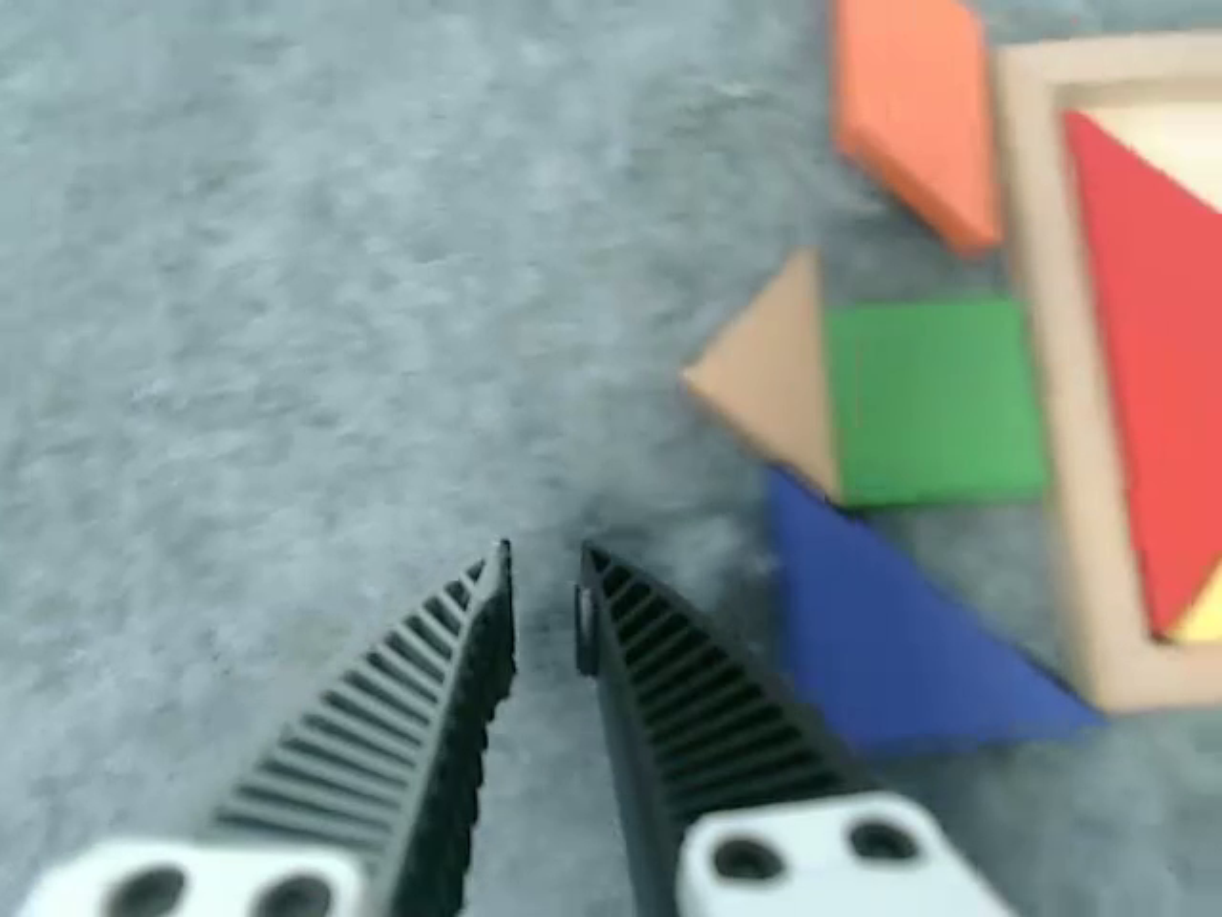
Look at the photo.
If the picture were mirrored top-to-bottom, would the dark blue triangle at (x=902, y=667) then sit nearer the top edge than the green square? Yes.
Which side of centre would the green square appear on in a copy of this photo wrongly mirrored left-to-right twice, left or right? Right.
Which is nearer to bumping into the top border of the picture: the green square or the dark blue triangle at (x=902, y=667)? The green square.
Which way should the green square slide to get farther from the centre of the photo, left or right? Right.
